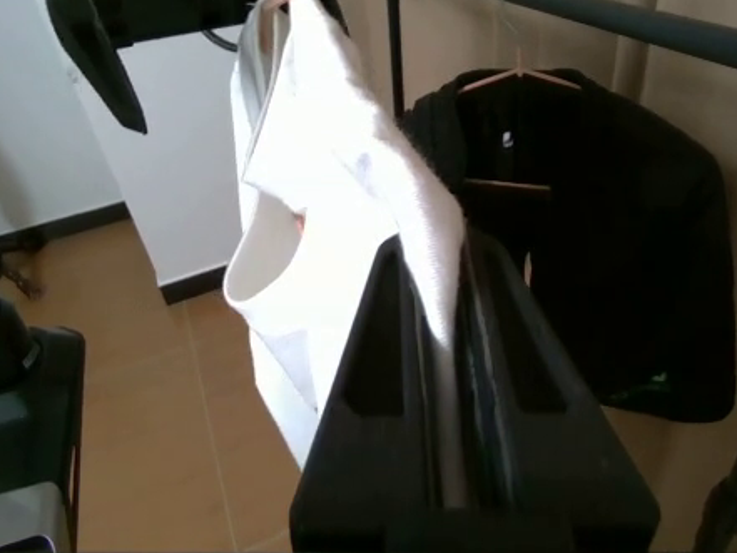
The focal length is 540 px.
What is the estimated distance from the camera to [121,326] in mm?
2142

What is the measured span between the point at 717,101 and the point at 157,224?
6.372 feet

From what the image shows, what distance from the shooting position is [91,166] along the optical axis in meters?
2.497

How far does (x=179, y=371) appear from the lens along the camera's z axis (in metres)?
1.908

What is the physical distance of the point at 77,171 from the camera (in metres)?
2.485

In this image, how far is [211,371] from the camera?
188.5 cm

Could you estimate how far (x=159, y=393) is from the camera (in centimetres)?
183.4

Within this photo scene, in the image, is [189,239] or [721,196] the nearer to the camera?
[721,196]

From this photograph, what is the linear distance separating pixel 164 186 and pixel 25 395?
1.597 metres

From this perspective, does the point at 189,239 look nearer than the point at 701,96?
No

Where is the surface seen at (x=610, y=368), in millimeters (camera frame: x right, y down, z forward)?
(324, 123, 699)

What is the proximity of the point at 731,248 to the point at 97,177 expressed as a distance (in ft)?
8.522

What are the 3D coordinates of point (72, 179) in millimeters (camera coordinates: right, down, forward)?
(-1333, -440, 2499)

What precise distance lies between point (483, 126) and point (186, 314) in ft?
5.855

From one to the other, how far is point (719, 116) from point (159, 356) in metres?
1.877

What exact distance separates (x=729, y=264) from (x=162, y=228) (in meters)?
1.943

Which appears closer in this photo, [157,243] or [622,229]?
[622,229]

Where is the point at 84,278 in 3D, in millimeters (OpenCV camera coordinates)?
(-1241, 7, 2430)

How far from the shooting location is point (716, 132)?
0.539 metres

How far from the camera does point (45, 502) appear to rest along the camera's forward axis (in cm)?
44.6

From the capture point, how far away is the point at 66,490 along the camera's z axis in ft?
1.543
